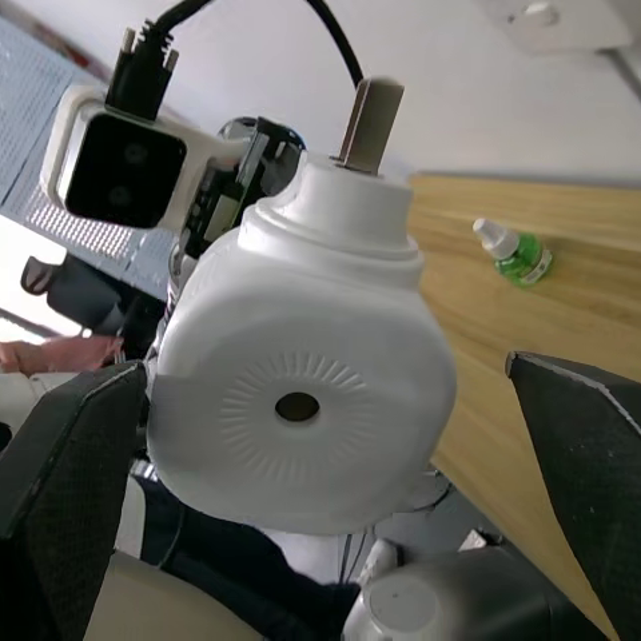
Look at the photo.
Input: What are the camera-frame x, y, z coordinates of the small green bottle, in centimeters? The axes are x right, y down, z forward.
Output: (23.4, -5.5, 51.0)
